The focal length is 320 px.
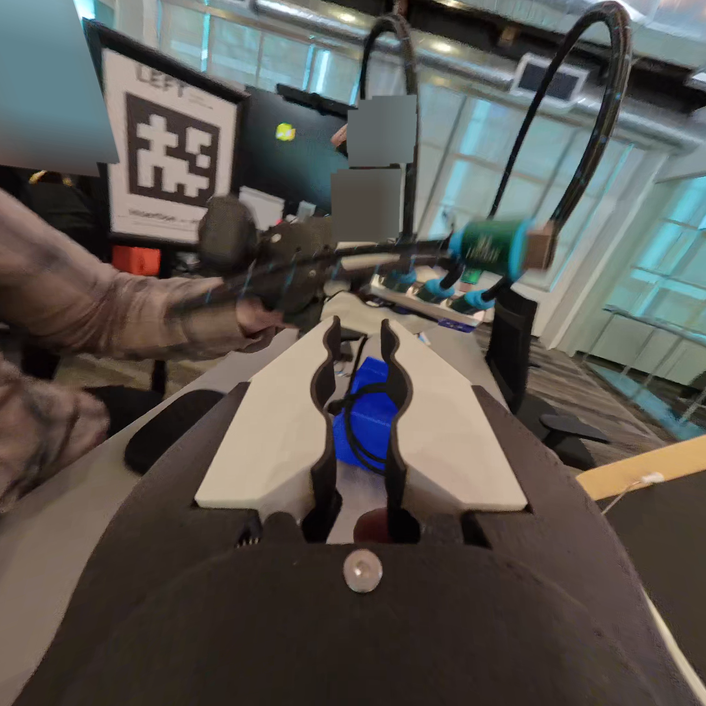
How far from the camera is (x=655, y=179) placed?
3809 mm

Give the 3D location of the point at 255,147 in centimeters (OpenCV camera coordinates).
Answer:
(-102.4, -216.3, 337.3)

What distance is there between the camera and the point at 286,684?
0.129 ft

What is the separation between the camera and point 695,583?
0.697 ft

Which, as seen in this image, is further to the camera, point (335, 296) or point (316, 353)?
point (335, 296)

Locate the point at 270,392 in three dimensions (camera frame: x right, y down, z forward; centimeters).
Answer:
(-2.3, 1.1, 9.1)

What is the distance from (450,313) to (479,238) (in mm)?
104

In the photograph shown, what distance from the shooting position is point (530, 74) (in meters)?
3.31

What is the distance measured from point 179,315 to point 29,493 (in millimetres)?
246

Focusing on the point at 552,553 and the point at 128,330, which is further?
the point at 128,330

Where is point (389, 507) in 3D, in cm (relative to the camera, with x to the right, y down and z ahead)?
(3.5, 14.4, 29.5)

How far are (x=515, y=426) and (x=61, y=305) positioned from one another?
0.45 metres

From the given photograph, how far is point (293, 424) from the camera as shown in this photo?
8.1cm

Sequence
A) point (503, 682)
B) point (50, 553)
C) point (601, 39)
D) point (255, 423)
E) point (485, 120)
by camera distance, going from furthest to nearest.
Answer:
point (485, 120) > point (601, 39) > point (50, 553) > point (255, 423) > point (503, 682)

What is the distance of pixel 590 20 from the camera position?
15.5 cm

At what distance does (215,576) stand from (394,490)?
0.139 feet

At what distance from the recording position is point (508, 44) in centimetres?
344.8

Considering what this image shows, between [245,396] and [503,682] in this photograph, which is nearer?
[503,682]

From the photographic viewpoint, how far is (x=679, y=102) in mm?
3445

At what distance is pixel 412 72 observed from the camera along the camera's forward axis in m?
0.18

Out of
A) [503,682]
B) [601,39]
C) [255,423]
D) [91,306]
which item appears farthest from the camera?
[601,39]

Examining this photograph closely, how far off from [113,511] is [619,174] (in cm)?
596.4

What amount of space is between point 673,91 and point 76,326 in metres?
5.56
